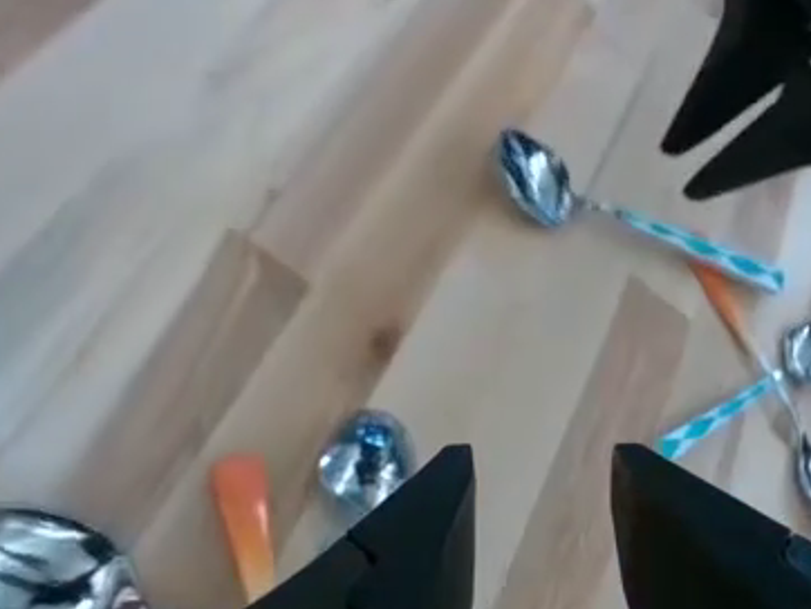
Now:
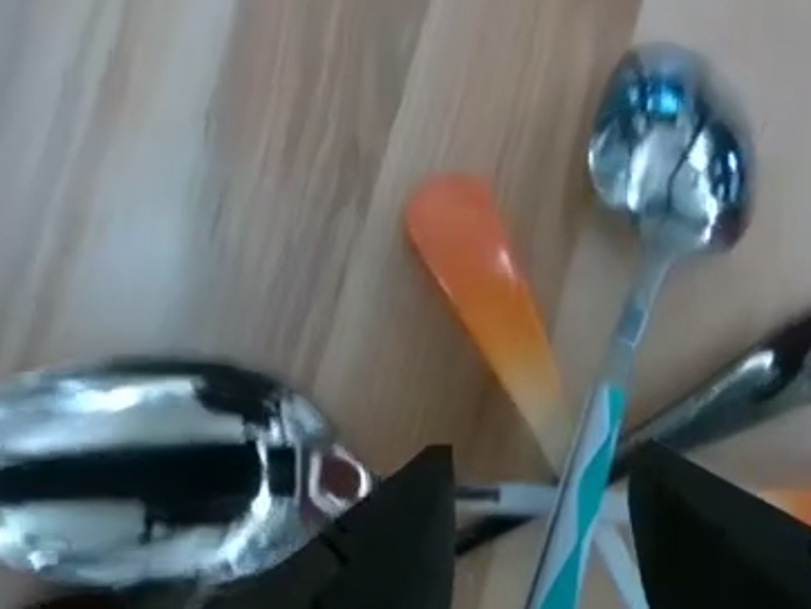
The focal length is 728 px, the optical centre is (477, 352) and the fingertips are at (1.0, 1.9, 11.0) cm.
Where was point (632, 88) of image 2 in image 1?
[361, 428]
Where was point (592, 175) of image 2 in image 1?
[320, 472]
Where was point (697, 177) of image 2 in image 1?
[381, 484]
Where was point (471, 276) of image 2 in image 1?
[239, 512]
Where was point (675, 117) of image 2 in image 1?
[379, 449]
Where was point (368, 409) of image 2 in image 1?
[158, 573]
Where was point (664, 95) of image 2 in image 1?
[378, 436]
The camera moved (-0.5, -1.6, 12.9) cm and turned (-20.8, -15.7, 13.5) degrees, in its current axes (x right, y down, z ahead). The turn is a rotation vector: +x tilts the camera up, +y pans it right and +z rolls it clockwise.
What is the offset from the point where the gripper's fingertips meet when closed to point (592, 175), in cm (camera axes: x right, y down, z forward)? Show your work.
Same point in image 1: (320, 472)
Lens distortion: small
Without the rotation = (320, 472) rotated by (20.8, 15.7, -13.5) degrees = (523, 215)
Shift in x = 523 − 592 = -69 px
Pixels from centre = 523 − 477 = 46 px
Depth = (focal length × move right − pixels from centre × move ahead) / shift = (728 × (-0.5) − 46 × 12.9) / (-69) = (-364 − 593.4) / (-69) = -957.4 / (-69) = 13.9 cm
Right of the camera = (x − centre x) × depth / focal length = (592 − 477) × 13.9 / 728 = 2.2 cm
Down from the camera = (y − centre y) × depth / focal length = (175 − 352) × 13.9 / 728 = -3.4 cm
Offset = (right, down, depth) − fingertips = (2.2, -3.4, 13.9) − (1.0, 1.9, 11.0) = (1.2, -5.3, 2.9) cm
Would the fingertips close on that exact spot? no
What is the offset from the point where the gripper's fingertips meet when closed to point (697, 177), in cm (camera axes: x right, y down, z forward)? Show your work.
Same point in image 1: (381, 484)
Lens distortion: small
Without the rotation = (381, 484) rotated by (20.8, 15.7, -13.5) degrees = (584, 212)
Shift in x = 584 − 697 = -113 px
Pixels from centre = 584 − 477 = 107 px
Depth = (focal length × move right − pixels from centre × move ahead) / shift = (728 × (-0.5) − 107 × 12.9) / (-113) = (-364 − 1380.3) / (-113) = -1744.3 / (-113) = 15.4 cm
Right of the camera = (x − centre x) × depth / focal length = (697 − 477) × 15.4 / 728 = 4.7 cm
Down from the camera = (y − centre y) × depth / focal length = (177 − 352) × 15.4 / 728 = -3.7 cm
Offset = (right, down, depth) − fingertips = (4.7, -3.7, 15.4) − (1.0, 1.9, 11.0) = (3.7, -5.6, 4.4) cm
Would the fingertips close on that exact spot? no
